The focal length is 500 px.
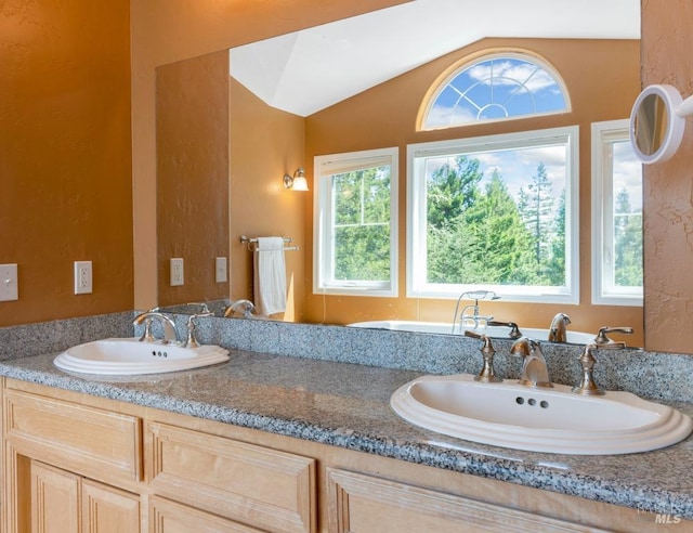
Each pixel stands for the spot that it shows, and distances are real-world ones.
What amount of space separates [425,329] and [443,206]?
0.36 m

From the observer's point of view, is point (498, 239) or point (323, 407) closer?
point (323, 407)

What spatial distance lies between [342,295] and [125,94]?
1.24m

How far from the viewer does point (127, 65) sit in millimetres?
2018

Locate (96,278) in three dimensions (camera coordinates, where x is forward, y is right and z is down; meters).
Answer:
(1.89, -0.94, 0.05)

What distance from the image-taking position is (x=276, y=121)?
67.6 inches

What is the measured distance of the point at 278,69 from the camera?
1.71 meters

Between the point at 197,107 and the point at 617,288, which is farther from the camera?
the point at 197,107

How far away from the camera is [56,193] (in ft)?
5.74

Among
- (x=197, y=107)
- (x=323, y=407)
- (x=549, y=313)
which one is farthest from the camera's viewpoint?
(x=197, y=107)

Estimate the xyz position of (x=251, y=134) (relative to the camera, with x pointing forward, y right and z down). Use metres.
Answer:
(1.77, -0.33, -0.46)

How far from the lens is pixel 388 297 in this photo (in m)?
1.51

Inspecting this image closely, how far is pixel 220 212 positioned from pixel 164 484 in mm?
967

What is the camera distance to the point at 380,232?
154cm

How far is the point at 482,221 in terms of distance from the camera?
139 centimetres

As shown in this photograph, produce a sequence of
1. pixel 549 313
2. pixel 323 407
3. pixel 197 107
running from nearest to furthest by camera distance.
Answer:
pixel 323 407, pixel 549 313, pixel 197 107

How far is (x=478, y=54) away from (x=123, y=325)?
1.61 meters

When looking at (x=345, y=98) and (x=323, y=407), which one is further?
(x=345, y=98)

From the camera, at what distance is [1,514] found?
1576 mm

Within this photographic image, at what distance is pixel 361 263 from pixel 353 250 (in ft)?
0.16

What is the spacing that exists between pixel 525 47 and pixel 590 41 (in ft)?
0.51

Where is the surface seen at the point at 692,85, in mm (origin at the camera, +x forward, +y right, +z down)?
(1121, 773, -405)

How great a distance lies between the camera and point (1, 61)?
1.59 metres
